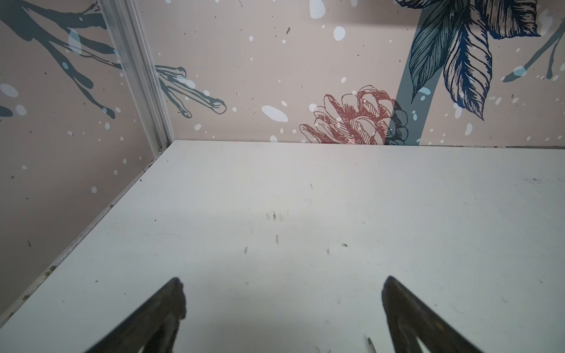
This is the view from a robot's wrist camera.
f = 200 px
Of the spot at pixel column 269, row 331 and the spot at pixel column 278, row 259, which sits deeper in the scene? Answer in a sentence.
Answer: The more distant is the spot at pixel column 278, row 259.
For this image, determine the depth of the spot at pixel column 427, row 297. Answer in a sentence.
Answer: It's 20.0 cm away.
Guess how far the spot at pixel column 244, row 313 is from the lens. Tell me briefly.
Answer: Somewhere near 18.6 cm.
How far away from the viewer does the spot at pixel column 489, row 197 sit? Tell me briefly.
Answer: Roughly 32.2 cm from the viewpoint.
What distance is there between the spot at pixel column 244, row 313 and the spot at pixel column 269, row 331? Tell me briefly.
Answer: Around 2.7 cm.
Depth reading at the spot at pixel column 415, row 226? Tell me briefly.
Answer: Maybe 27.3 cm.
If you stretched a string from the spot at pixel column 415, row 226 straight to the spot at pixel column 278, row 259, how long would it be? Tell me briefly.
Answer: About 19.4 cm, straight-line.
